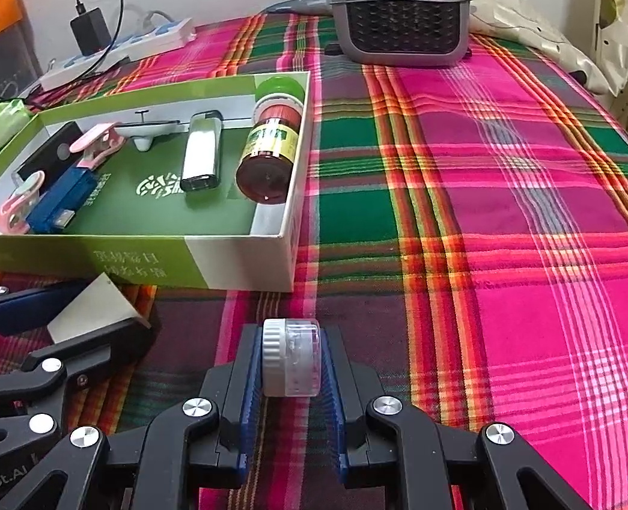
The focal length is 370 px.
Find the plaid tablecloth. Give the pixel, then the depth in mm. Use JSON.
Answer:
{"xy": [530, 212], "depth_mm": 166}

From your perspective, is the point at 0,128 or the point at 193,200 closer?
the point at 193,200

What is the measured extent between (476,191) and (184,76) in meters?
0.277

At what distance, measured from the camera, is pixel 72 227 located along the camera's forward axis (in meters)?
0.188

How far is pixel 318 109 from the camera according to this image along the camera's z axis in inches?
9.69

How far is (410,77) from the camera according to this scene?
0.870ft

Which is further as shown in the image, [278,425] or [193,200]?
[193,200]

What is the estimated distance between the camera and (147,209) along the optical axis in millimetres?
190

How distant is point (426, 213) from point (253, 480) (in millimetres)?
137

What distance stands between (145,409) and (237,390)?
0.219 ft

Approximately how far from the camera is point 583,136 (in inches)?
8.10

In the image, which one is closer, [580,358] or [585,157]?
[580,358]

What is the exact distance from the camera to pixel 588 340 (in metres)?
0.120

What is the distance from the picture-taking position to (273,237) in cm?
12.7

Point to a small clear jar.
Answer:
(292,358)

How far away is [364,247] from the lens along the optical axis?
0.537 ft

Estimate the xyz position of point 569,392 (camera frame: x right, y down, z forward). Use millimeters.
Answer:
(98, 53, 109)

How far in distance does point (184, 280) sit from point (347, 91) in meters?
0.192

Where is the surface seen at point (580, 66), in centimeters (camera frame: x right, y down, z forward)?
(33.5, -22.5, 32.3)
